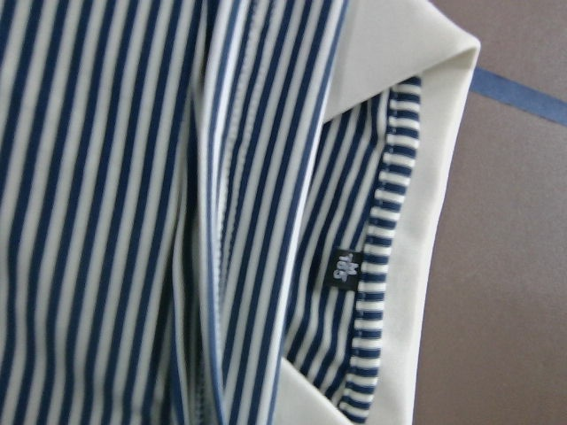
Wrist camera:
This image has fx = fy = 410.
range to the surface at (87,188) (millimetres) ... 142
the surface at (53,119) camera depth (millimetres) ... 139
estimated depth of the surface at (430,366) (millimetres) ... 173
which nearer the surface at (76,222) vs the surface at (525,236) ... surface at (76,222)
